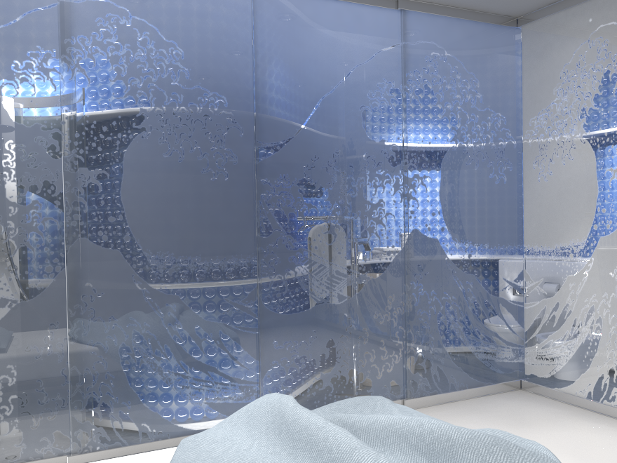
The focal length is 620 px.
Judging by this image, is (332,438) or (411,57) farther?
(411,57)

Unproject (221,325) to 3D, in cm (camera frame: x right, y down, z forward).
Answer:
(-51, 55, 364)

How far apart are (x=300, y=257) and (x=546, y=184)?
1.87m

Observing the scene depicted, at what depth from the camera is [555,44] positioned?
4.29 metres

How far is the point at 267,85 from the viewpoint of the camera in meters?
3.73

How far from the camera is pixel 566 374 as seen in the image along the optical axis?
14.0 ft

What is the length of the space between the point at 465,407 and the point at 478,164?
5.56 ft

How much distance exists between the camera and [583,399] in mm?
4131

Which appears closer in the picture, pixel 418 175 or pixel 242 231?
pixel 242 231

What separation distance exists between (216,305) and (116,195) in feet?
2.77

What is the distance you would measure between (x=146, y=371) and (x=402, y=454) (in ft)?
5.95

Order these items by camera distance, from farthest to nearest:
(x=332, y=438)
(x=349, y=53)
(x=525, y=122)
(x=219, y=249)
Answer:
1. (x=525, y=122)
2. (x=349, y=53)
3. (x=219, y=249)
4. (x=332, y=438)

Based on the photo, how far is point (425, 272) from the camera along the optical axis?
13.9ft

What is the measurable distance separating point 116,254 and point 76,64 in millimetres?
1022

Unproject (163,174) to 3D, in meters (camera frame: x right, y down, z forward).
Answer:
(-0.81, -0.32, 3.48)

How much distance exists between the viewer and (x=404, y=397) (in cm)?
419

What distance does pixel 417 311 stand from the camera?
4.21 m

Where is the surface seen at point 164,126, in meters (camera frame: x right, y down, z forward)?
(-0.81, -0.59, 3.48)

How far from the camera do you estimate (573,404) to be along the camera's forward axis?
4.21 meters

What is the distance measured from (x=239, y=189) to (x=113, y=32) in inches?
42.9

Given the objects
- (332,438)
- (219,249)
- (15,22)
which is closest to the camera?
(332,438)

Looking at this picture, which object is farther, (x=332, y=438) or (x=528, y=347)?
(x=528, y=347)

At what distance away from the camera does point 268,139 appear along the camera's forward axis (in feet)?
12.3
